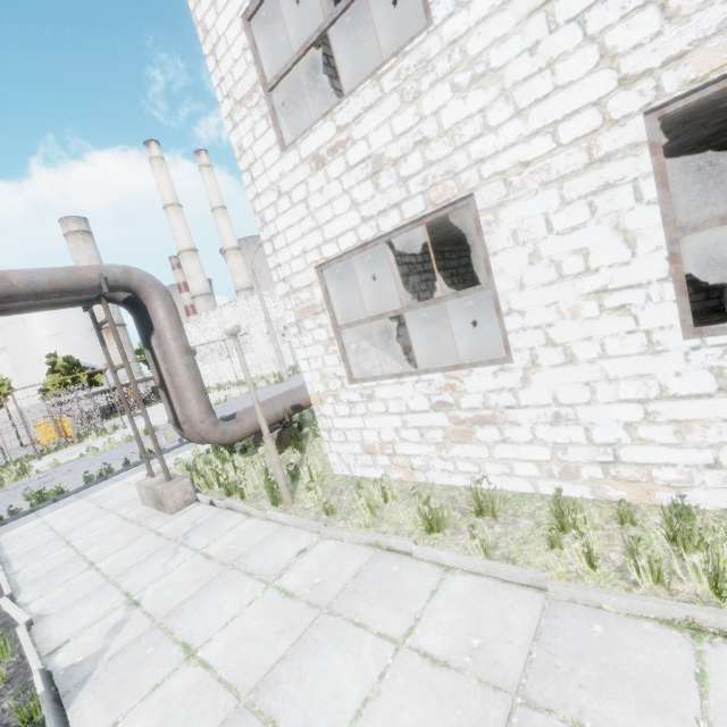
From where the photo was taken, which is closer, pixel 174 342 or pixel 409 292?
pixel 174 342

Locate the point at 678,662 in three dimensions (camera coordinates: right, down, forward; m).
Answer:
(2.16, 2.05, 2.49)

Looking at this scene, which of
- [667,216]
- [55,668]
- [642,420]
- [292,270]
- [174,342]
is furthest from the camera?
[174,342]

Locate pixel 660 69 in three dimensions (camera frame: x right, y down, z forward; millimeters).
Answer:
(2543, -2513, 3111)

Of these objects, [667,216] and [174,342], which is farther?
[174,342]

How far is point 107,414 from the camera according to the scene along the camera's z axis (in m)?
40.8

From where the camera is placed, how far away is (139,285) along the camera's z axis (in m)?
7.82

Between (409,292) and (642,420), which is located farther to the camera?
(409,292)

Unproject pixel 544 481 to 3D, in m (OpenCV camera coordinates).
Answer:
(2.35, 1.52, 4.71)

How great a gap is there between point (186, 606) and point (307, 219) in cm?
575

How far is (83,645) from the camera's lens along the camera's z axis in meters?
4.38

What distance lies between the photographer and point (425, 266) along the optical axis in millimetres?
10703

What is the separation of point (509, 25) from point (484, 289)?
263 centimetres

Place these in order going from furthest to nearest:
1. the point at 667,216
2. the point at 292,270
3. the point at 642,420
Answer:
the point at 292,270
the point at 642,420
the point at 667,216

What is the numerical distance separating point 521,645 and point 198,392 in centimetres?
765

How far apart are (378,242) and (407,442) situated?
317 centimetres

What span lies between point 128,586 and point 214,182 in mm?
60073

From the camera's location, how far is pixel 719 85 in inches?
116

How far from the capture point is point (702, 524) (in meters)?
3.56

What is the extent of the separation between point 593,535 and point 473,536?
3.82 ft

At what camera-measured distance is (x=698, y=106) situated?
201 inches

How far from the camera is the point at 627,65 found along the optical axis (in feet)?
10.6

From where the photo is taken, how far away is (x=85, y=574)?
20.2ft
